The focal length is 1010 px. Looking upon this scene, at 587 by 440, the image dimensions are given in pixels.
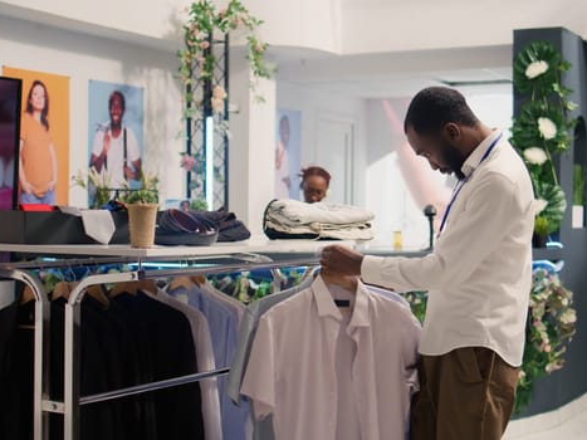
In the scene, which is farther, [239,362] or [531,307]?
[531,307]

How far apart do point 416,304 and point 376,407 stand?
311 cm

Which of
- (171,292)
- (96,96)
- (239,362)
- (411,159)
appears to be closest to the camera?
(239,362)

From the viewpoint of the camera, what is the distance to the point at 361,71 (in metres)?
8.98

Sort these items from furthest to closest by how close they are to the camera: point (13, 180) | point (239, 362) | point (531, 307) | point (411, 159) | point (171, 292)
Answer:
point (411, 159) > point (531, 307) > point (13, 180) > point (171, 292) > point (239, 362)

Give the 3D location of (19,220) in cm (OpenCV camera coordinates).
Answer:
(-87, 0, 321)

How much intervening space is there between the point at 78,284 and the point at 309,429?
0.89m

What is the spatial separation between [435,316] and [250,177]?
5.48 metres

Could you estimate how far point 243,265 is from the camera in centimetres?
358

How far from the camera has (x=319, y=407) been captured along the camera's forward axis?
3278 millimetres

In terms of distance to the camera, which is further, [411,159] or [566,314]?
[411,159]

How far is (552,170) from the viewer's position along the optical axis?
7.11m

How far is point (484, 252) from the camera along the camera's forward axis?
2.96 m

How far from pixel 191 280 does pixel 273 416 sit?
32.6 inches

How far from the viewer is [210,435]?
3732 mm

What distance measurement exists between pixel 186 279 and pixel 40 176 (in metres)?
3.59

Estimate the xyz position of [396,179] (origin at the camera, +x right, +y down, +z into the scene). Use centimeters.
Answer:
(124, -49, 1205)

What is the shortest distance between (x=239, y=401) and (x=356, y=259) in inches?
23.6

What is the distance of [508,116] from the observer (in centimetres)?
1145

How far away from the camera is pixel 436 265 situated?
297 cm

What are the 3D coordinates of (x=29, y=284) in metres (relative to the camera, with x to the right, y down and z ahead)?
(-0.79, 0.19, 3.03)

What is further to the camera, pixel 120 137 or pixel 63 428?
pixel 120 137

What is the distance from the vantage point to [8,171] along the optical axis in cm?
550
